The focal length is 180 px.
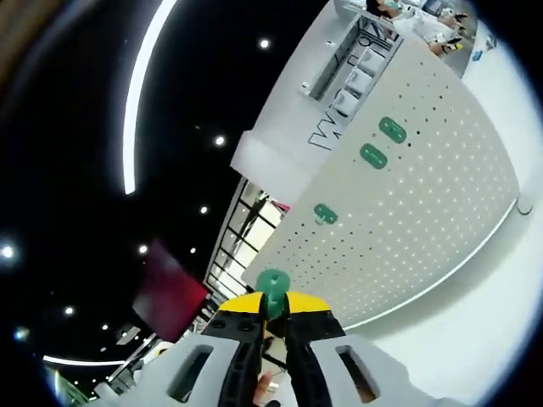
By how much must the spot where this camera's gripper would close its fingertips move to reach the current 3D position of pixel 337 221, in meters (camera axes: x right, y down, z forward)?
(0.100, -0.034, 0.177)

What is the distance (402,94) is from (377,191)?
0.158m

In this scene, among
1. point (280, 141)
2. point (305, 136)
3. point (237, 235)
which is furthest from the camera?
point (237, 235)

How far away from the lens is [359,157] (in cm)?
23.9

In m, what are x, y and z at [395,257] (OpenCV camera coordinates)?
(0.231, 0.090, 0.277)

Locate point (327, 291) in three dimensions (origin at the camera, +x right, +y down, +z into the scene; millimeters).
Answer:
(129, 199, 395)

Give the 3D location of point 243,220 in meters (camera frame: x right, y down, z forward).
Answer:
(-0.782, 0.282, 4.584)

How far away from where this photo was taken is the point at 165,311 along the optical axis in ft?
2.244

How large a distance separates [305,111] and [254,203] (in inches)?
95.41

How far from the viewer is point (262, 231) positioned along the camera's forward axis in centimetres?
443.9

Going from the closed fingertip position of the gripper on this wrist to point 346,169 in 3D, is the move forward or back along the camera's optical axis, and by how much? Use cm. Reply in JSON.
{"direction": "forward", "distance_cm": 12.9}

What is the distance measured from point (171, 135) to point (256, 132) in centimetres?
141.1

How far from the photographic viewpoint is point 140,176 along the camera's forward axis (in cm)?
208.2

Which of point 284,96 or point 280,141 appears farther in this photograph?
point 280,141

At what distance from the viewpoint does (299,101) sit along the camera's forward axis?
2.338 m

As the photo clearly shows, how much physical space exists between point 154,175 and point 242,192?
217.7 centimetres

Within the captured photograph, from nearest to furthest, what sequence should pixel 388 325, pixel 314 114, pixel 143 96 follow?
pixel 388 325 < pixel 143 96 < pixel 314 114

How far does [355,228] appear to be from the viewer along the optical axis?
0.294 m

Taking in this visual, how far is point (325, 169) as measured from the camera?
0.273m

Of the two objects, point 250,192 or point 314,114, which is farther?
point 250,192

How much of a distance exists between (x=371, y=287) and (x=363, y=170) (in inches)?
10.21

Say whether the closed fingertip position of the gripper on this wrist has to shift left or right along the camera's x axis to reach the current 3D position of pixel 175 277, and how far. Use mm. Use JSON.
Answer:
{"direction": "left", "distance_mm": 432}

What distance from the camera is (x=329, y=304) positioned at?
1.362ft

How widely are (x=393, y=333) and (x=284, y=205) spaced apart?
2592mm

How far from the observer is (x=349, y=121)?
5.455 ft

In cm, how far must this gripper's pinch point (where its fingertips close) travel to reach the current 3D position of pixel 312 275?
29.2

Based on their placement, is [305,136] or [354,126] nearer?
[354,126]
